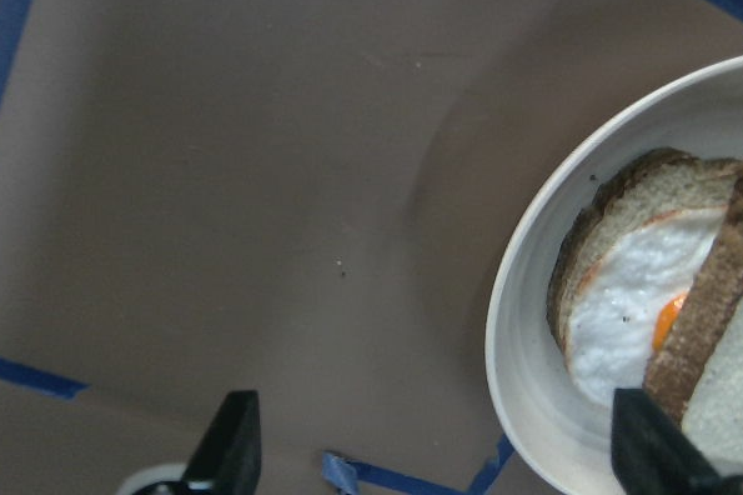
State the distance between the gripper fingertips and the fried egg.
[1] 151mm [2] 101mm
[2]
